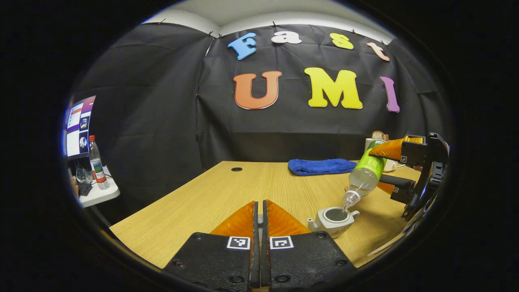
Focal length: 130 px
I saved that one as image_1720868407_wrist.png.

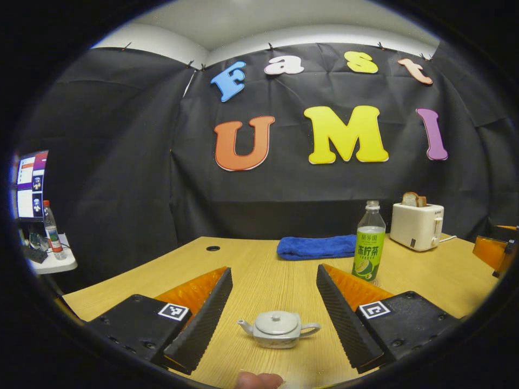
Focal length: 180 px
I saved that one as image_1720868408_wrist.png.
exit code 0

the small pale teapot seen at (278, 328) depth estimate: 13.6 cm
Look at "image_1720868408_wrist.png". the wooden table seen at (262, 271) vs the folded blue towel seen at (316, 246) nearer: The wooden table
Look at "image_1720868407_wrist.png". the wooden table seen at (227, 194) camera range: 36.0 cm
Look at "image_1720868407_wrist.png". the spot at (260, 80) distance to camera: 71.3 cm
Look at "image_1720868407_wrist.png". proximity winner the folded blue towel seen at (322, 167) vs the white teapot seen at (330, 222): The white teapot
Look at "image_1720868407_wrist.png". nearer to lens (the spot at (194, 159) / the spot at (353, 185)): The spot at (353, 185)
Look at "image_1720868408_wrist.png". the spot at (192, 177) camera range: 83.2 cm
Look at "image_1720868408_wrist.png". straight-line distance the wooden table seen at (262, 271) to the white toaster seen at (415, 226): 48.7 cm
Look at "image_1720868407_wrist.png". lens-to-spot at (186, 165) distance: 73.9 cm
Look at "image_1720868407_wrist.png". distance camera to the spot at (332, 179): 43.1 cm
